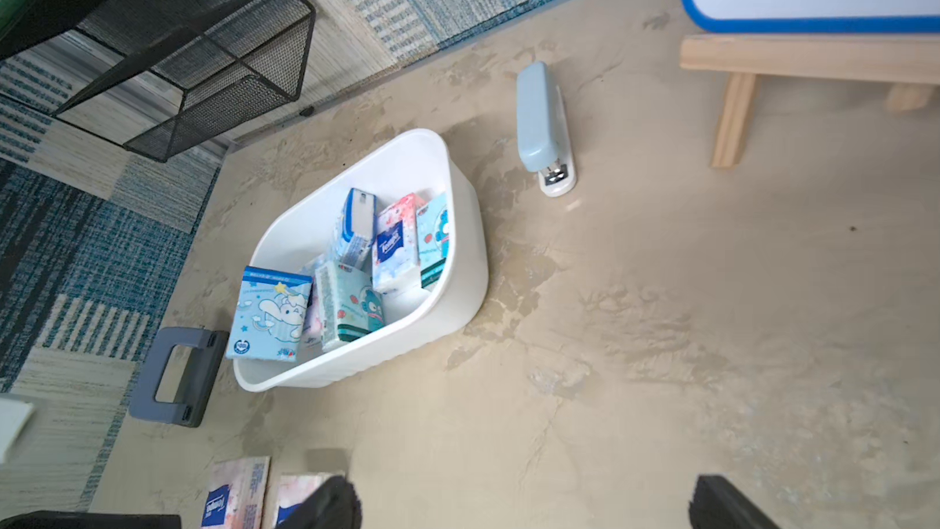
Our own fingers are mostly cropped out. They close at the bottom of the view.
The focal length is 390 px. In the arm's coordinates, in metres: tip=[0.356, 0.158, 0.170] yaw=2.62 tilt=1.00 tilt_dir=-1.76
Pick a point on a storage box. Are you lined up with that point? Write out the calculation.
Storage box: at (465, 270)
Going straight down, the gripper lands at: (652, 491)
Error right in the image ~ -0.106 m
Error up in the image ~ 0.132 m
Image right, in the arm's axes = (cos(yaw), sin(yaw)) = (cos(2.62), sin(2.62)) = (-0.867, 0.498)
Image up, in the arm's axes = (-sin(yaw), cos(yaw)) = (-0.498, -0.867)
Move = error right * image right + error up * image up = -0.106 * (-0.867, 0.498) + 0.132 * (-0.498, -0.867) = (0.026, -0.167) m
Goal = tip + move = (0.356, 0.158) + (0.026, -0.167) = (0.382, -0.009) m
Length of the move = sqrt(0.026**2 + (-0.167)**2) = 0.169 m
Lined up (within 0.02 m)? 0.169 >= 0.02, so no
